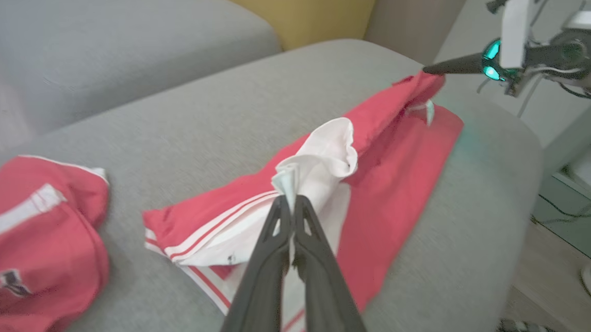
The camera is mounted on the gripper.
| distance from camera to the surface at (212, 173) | 0.254 m |
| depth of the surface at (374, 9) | 0.849 m |
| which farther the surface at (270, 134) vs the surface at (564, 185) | the surface at (564, 185) |
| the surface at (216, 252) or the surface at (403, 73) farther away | the surface at (403, 73) |
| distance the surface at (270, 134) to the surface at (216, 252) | 0.178 m |
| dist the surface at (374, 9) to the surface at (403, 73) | 0.499 m |
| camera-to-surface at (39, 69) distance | 0.432 m |
